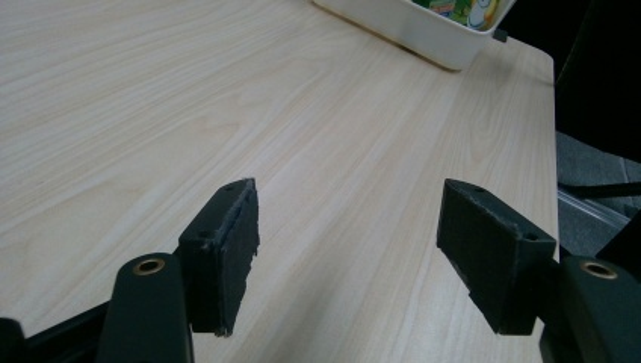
camera to pixel [419, 123] distance pls
Answer in inches. Round it.
Answer:
~11 inches
How far back from the lens is pixel [118, 21]? Answer in inches. Round it.
Answer:
~11 inches
How far is pixel [374, 312] located from pixel [419, 123]? Answer in inches. Round it.
Answer:
~7 inches
What's the extra depth of pixel [374, 312] beyond pixel [508, 310]? Answer in inches. Round it.
Answer:
~4 inches
What distance separates pixel [458, 144] from the camera? Answer in inches. Round it.
Answer:
~11 inches
How far is pixel [118, 21] from pixel [153, 123]? Answer in inches. Round it.
Answer:
~6 inches
Please tell me the depth of pixel [343, 301] as seen from the camera. Answer in inches. Round it.
Answer:
~7 inches
